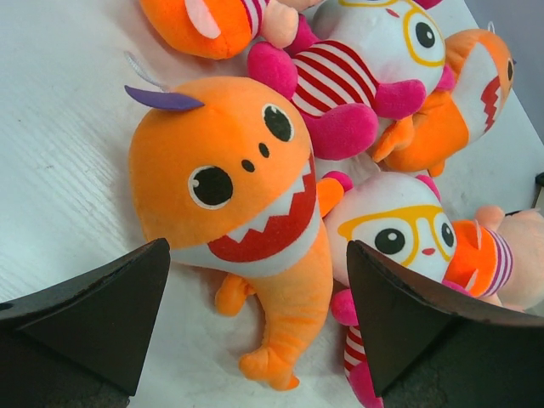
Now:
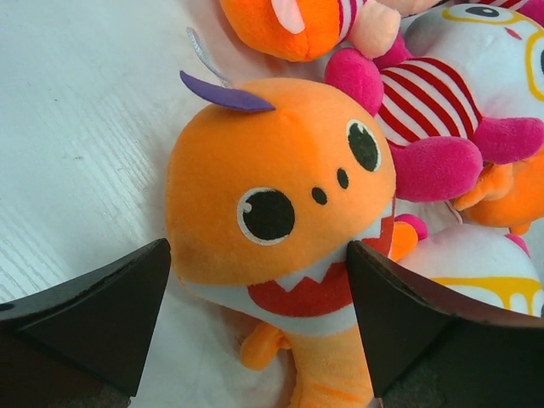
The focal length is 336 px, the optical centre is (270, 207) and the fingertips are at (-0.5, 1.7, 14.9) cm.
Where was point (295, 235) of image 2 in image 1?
[235, 198]
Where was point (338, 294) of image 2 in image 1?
[278, 239]
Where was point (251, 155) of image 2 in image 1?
[191, 143]
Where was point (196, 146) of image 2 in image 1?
[148, 142]
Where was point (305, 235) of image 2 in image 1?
[243, 197]
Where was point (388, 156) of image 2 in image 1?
[301, 127]
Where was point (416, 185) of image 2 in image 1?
[333, 146]
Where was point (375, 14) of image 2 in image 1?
[276, 12]
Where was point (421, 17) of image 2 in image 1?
[322, 4]
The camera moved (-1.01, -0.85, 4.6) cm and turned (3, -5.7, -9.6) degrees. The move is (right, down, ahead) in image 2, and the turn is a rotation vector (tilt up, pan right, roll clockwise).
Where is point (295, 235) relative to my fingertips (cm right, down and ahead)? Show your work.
In image 1: (235, 198)
Lens distortion: small
Corrected for the turn = (235, 198) rotated by (-3, 5.7, 9.6) degrees = (269, 213)
Disparity in x = 269 - 295 = -26 px
Pixels from centre = 269 - 270 = -1 px
Depth = (focal length · move right - pixels from centre · move ahead) / disparity = (336 · (-1.01) - (-1) · 4.6) / (-26) = (-339.36 - (-4.6)) / (-26) = -334.76 / (-26) = 12.9 cm
Right of the camera = (x - centre x) · depth / focal length = (295 - 270) · 12.9 / 336 = 1.0 cm
Down from the camera = (y - centre y) · depth / focal length = (235 - 207) · 12.9 / 336 = 1.1 cm
From the fingertips = (right, down, depth) - fingertips = (1.0, 1.1, 12.9) - (-0.5, 1.7, 14.9) = (1.5, -0.6, -2.0) cm
Would the fingertips close on that exact spot? no
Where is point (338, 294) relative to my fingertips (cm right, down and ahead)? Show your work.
In image 1: (278, 239)
Lens distortion: small
Corrected for the turn = (278, 239) rotated by (-3, 5.7, 9.6) degrees = (305, 261)
Disparity in x = 305 - 338 = -33 px
Pixels from centre = 305 - 270 = 35 px
Depth = (focal length · move right - pixels from centre · move ahead) / disparity = (336 · (-1.01) - 35 · 4.6) / (-33) = (-339.36 - 161) / (-33) = -500.36 / (-33) = 15.2 cm
Right of the camera = (x - centre x) · depth / focal length = (338 - 270) · 15.2 / 336 = 3.1 cm
Down from the camera = (y - centre y) · depth / focal length = (294 - 207) · 15.2 / 336 = 3.9 cm
From the fingertips = (right, down, depth) - fingertips = (3.1, 3.9, 15.2) - (-0.5, 1.7, 14.9) = (3.6, 2.2, 0.3) cm
Would the fingertips close on that exact spot? maybe
